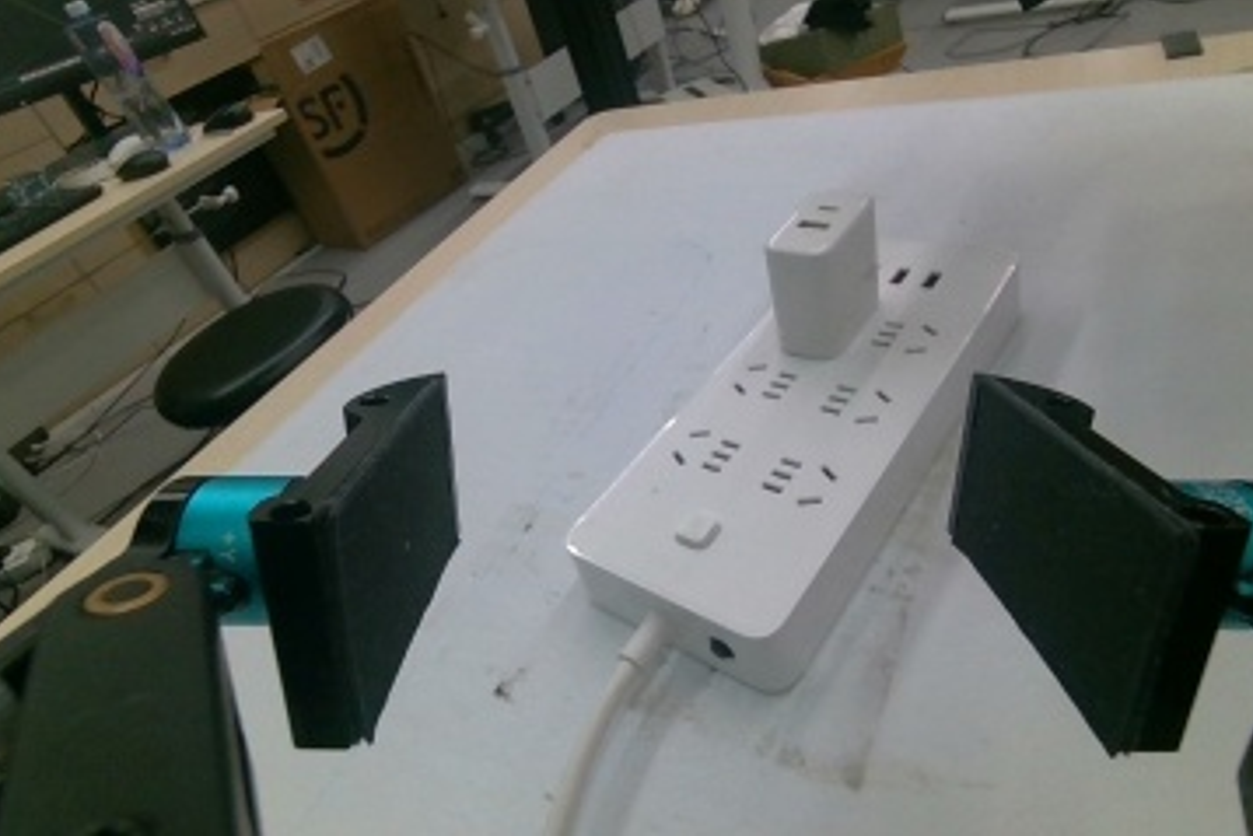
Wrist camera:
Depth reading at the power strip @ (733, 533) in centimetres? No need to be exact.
approx. 25cm
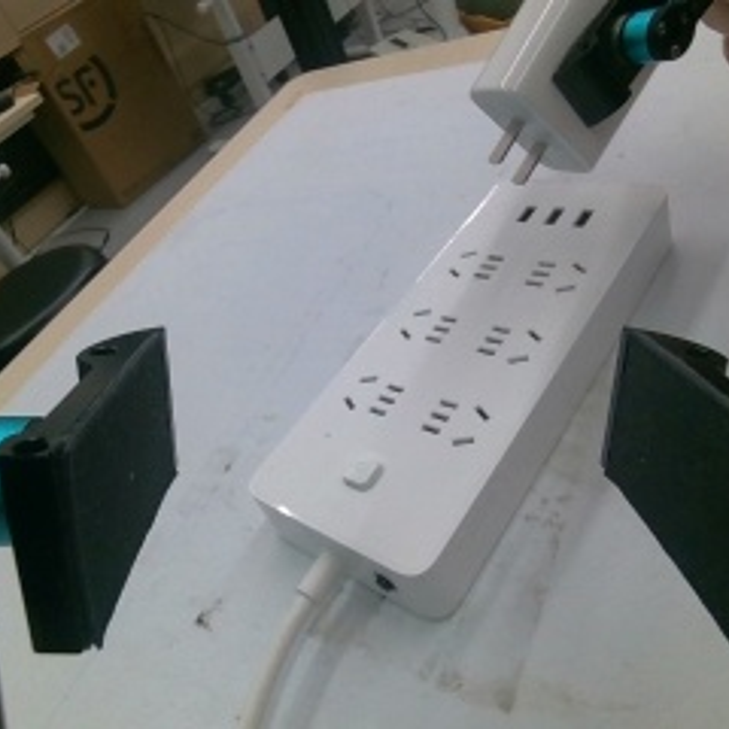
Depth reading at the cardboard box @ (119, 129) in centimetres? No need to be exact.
approx. 244cm
